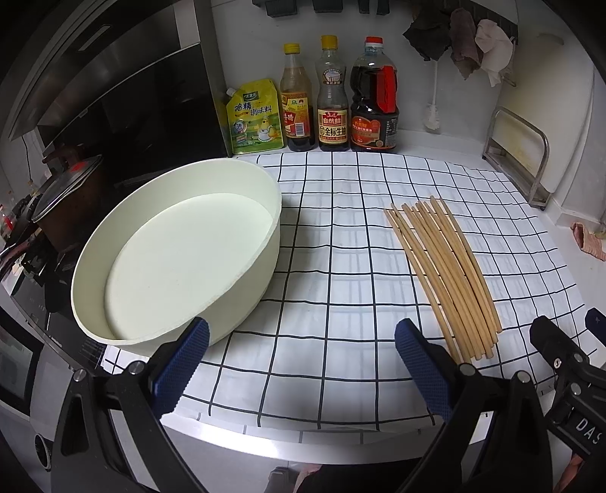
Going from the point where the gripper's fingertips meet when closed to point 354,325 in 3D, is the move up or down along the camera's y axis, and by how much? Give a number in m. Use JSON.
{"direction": "down", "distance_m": 0.033}

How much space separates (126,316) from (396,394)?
0.294m

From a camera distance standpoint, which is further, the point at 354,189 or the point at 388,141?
the point at 388,141

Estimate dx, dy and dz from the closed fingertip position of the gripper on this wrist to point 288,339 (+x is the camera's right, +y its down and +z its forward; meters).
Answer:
(-0.014, 0.045, 0.077)

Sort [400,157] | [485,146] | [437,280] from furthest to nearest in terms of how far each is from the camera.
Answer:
[485,146] → [400,157] → [437,280]

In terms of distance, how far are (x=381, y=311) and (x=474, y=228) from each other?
21.9cm

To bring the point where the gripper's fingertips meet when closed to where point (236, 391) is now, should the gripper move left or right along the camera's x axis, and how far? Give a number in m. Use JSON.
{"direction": "left", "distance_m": 0.057}

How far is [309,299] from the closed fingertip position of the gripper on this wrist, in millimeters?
108

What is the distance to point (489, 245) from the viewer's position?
0.851 feet

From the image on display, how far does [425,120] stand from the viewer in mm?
431

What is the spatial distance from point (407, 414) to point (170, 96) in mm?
660

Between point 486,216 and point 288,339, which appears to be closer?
point 288,339

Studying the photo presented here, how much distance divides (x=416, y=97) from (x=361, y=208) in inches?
13.81

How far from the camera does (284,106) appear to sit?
408 mm

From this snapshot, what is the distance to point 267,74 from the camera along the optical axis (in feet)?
1.334

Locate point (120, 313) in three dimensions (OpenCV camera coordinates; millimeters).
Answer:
(-221, 71, 211)

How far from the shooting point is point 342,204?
0.337 meters

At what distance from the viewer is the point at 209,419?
0.501 ft

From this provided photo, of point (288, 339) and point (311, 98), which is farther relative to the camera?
point (311, 98)

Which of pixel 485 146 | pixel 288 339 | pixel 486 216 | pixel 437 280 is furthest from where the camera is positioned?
pixel 485 146

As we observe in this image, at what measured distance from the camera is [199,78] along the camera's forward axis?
343mm

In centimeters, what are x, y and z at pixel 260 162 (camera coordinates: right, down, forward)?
(-8.1, -17.8, 41.8)

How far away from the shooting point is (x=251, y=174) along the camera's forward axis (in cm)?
29.2

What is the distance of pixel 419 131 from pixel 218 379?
61.7 centimetres

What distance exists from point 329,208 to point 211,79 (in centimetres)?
37.8

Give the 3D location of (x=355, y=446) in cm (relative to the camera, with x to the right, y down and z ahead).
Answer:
(4.1, 15.0, 13.1)

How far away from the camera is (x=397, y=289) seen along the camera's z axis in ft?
0.772
